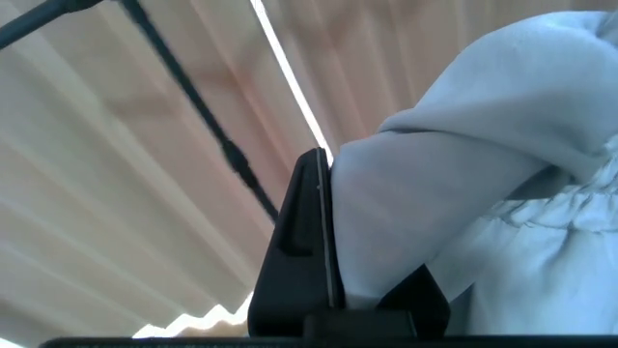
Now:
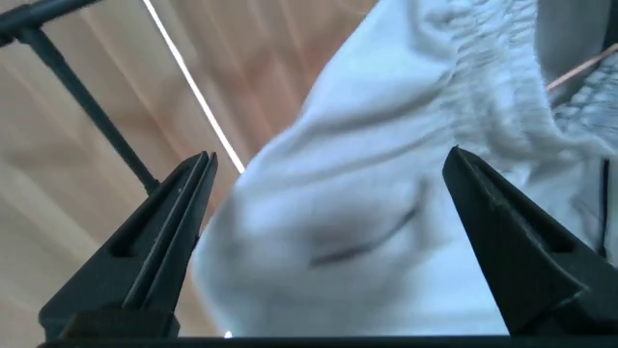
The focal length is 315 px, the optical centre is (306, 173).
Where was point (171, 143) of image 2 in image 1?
[248, 101]
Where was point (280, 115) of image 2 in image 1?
[362, 77]
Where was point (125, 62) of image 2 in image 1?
[208, 15]
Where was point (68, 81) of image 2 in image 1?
[153, 38]
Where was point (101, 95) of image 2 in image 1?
[186, 49]
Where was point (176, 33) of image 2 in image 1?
out of view
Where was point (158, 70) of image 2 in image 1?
[240, 24]
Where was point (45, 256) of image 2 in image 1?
[138, 195]
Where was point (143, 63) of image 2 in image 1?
[225, 16]
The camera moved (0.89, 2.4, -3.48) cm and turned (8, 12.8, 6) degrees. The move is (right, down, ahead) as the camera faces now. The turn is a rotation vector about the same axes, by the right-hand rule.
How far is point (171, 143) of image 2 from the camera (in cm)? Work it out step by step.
In image 1: (248, 101)
Lens distortion: small
With the camera's turn undone = (248, 101) rotated by (-8, -12.8, -6) degrees = (167, 153)
Disparity in y = 153 - 143 = 10 px
Pixels from centre = 153 - 173 = -20 px
Depth = (focal length × move down - pixels from centre × move ahead) / disparity = (315 × 2.4 - (-20) × (-3.48)) / 10 = (756 - 69.6) / 10 = 686.4 / 10 = 68.6 cm
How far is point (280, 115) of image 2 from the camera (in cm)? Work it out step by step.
In image 1: (362, 77)
Lens distortion: small
With the camera's turn undone = (362, 77) rotated by (-8, -12.8, -6) degrees = (283, 123)
Disparity in y = 123 - 115 = 8 px, too small to triangulate
Depth by eye ≈ 75.2 cm
